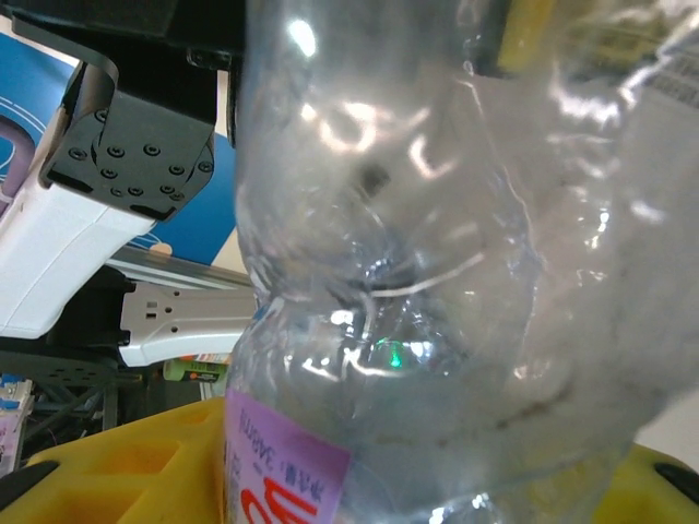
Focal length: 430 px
Query: Camera-wise, pixel column 130, row 164 or pixel column 62, row 342, which is closer?
Result: pixel column 130, row 164
Query: Pixel column 211, row 460 to pixel column 224, row 358, how far, in cm? A rough figure will do. Just the number.
Result: 79
Query: Determine whether pixel column 176, row 173 is located at a distance greater than 10 cm from the camera.
Result: yes
Query: Pixel column 58, row 225 is how far from pixel column 176, row 173, in cm? A rough figure will do. Just the number.
Result: 8
Query: Is the gap between the camera and pixel column 114, row 123 smaller than 7 cm?
Result: no
Query: Quick one: depth of pixel column 58, row 225, in cm? A rough figure will do. Just the number.
Result: 21
